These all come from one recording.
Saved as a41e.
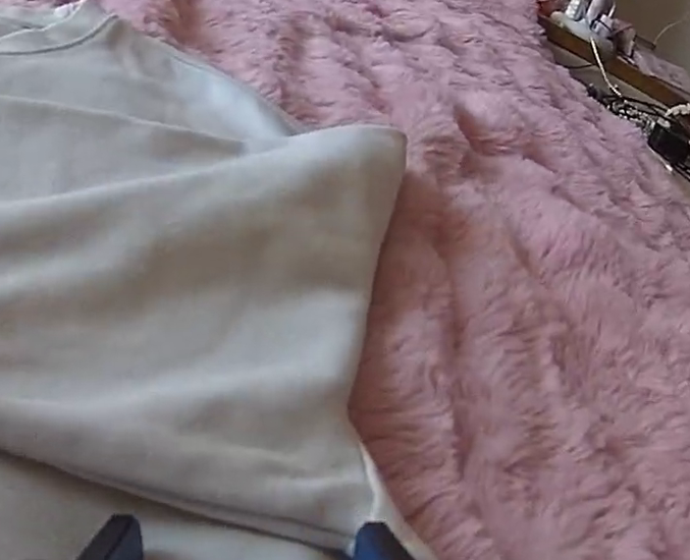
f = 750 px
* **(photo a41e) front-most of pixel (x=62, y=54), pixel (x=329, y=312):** pixel (x=329, y=312)
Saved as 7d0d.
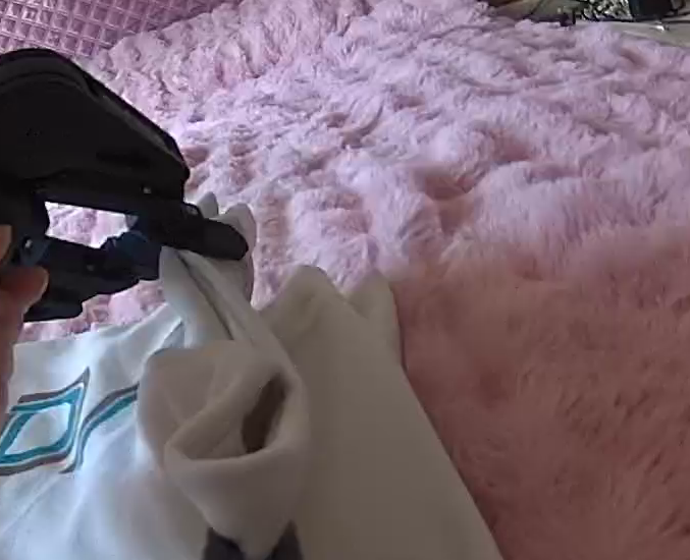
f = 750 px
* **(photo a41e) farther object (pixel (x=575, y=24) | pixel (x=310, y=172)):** pixel (x=575, y=24)
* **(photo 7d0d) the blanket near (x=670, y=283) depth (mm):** 312
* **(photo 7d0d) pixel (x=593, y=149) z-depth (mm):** 485
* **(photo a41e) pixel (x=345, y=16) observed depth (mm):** 674
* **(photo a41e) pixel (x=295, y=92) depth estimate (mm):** 423
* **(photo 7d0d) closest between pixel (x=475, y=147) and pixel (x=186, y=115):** pixel (x=475, y=147)
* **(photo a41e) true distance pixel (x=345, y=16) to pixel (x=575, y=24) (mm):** 866
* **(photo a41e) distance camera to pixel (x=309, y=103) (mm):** 422
